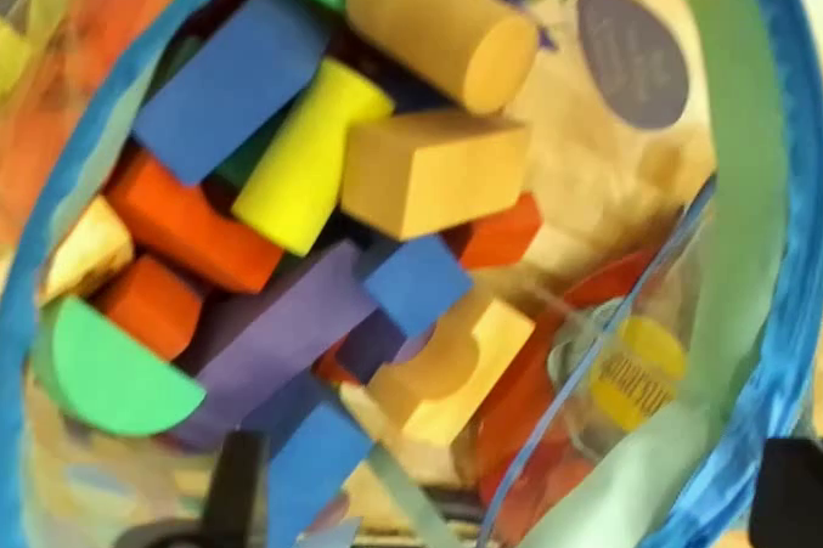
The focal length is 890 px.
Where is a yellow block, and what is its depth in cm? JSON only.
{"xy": [316, 159], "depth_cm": 37.0}
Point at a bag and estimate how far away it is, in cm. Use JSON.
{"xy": [804, 174], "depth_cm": 23.3}
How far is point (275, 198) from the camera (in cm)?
37.4
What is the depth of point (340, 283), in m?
0.410
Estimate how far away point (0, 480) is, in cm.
20.4
